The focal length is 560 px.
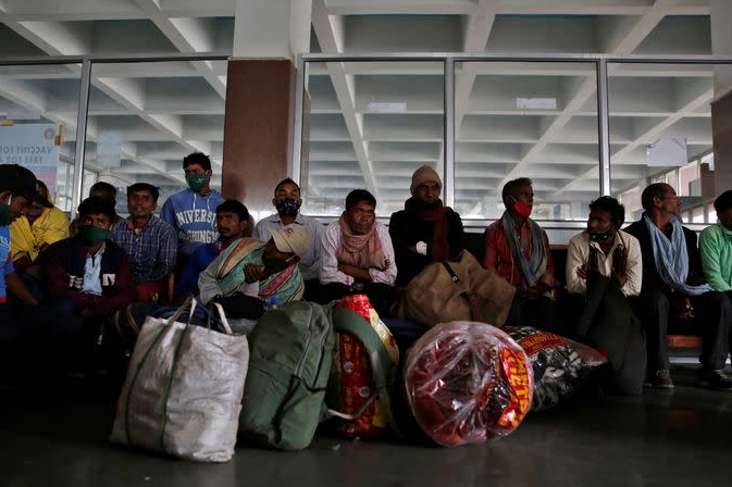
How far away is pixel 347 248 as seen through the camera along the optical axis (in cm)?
360

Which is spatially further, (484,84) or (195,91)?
(195,91)

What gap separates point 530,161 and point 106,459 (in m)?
11.1

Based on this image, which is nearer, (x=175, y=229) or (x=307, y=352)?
(x=307, y=352)

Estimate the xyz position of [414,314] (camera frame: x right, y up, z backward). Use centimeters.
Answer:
(26, -38, -300)

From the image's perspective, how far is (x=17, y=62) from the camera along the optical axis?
5.29 meters

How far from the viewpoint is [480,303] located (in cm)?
314

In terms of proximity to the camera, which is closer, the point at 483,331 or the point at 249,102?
the point at 483,331

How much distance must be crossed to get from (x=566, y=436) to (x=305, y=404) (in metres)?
1.08

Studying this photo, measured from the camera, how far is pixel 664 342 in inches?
139

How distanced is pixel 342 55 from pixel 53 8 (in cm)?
474

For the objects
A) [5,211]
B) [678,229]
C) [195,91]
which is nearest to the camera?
[5,211]

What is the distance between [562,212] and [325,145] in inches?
108

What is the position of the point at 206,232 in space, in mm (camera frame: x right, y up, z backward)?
(-1228, 88, -4284)

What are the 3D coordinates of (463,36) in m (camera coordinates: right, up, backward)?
(1.42, 3.01, -8.17)

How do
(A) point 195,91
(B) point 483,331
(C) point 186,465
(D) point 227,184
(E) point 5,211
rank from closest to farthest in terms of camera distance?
(C) point 186,465 < (B) point 483,331 < (E) point 5,211 < (D) point 227,184 < (A) point 195,91

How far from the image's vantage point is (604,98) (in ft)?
16.0

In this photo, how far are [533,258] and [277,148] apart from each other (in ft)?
7.18

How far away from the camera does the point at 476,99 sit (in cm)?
760

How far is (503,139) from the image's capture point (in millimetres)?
9113

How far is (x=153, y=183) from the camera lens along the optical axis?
4.66m

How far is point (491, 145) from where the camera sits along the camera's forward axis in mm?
11157

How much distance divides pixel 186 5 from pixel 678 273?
6415mm
